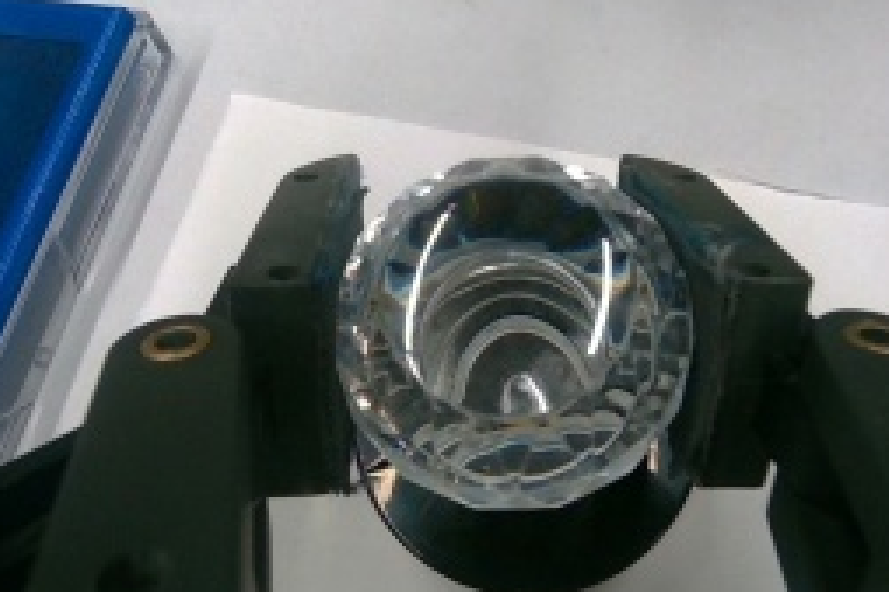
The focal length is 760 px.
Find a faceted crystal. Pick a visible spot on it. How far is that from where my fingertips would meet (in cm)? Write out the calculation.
Where the fingertips would meet: pixel (486, 241), depth ≈ 10.8 cm
Faceted crystal: pixel (516, 317), depth ≈ 9.7 cm
Forward = object depth - fingertip depth = 9.7 - 10.8 = -1.1 cm
Right of the fingertips ≈ 0.3 cm
Down from the fingertips ≈ 1.0 cm
Total distance = √(forward² + right² + down²) = √((-1.1)² + 0.3² + 1.0²) = 1.5 cm
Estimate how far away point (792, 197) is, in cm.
13.9
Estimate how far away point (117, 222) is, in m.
0.152
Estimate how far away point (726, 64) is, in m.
0.151
